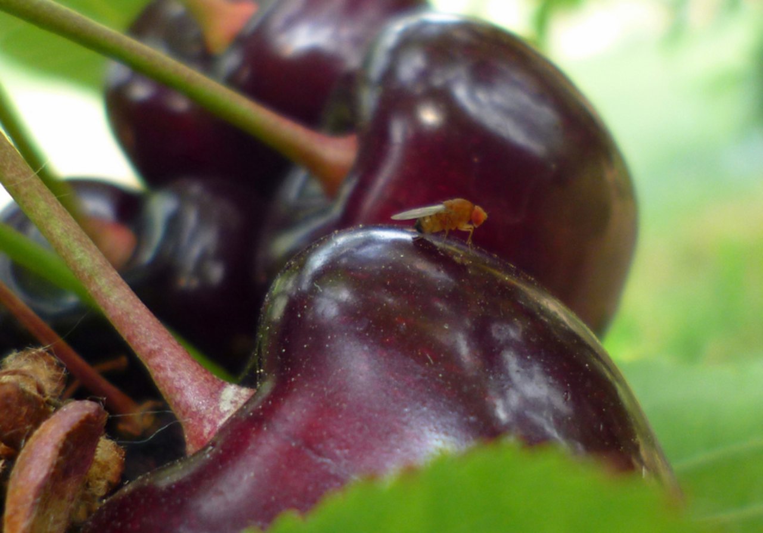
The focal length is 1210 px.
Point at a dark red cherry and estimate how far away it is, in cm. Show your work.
Pixel: (484, 160)
Edges: (359, 102), (633, 227)
Span in the image = √((633 − 359)² + (227 − 102)²) = 301 px
Actual span ≈ 1.7 cm
Distance from the camera = focal length × actual span ÷ span in the image = 1210 × 1.7 ÷ 301 = 6.8 cm
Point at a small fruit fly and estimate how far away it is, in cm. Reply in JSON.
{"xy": [446, 217], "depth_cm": 5.8}
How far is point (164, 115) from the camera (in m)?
0.09
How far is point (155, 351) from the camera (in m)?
0.05
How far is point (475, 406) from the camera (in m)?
0.05
